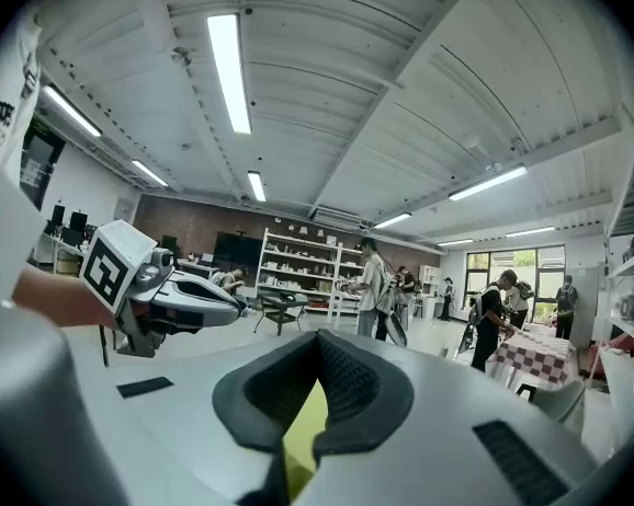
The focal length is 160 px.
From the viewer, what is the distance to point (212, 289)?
0.211m

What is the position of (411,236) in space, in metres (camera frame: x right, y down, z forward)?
(3.187, -0.561, 5.101)

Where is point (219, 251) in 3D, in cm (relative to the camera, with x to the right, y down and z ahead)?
(-249.0, -3.2, 393.7)

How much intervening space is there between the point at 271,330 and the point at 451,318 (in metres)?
5.761

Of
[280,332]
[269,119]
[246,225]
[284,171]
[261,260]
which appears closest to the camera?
[269,119]

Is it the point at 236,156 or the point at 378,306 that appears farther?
the point at 236,156

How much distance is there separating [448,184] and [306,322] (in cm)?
380.1

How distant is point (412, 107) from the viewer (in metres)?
1.187

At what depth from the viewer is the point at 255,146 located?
7.313 feet

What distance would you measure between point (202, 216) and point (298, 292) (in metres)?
3.610

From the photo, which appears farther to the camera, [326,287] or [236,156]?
[326,287]

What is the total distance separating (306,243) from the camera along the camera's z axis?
436.3 centimetres

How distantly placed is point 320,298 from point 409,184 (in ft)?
11.436

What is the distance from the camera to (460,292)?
4.367m

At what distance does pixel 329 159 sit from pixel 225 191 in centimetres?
319.3

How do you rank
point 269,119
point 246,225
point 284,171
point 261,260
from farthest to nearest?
point 246,225 > point 261,260 > point 284,171 > point 269,119

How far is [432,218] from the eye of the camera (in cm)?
361.9

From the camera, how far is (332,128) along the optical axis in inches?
68.69

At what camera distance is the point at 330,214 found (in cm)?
426.8

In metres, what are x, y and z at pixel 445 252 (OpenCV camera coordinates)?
(4.463, 0.006, 4.889)

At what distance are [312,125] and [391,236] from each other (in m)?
4.264

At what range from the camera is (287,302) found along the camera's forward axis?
8.019ft

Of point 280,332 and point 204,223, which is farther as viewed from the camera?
point 204,223
